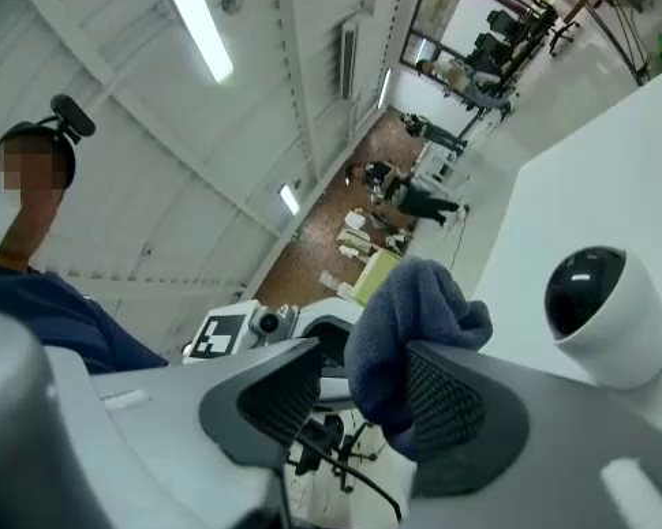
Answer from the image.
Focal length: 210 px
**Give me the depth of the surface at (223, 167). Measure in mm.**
2280 millimetres

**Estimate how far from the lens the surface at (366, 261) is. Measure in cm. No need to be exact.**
437 centimetres

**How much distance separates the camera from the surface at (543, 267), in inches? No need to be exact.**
7 inches

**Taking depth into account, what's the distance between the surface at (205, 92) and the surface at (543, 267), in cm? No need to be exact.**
245 centimetres

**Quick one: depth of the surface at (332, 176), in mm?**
4839 millimetres

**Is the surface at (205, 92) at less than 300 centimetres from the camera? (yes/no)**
yes

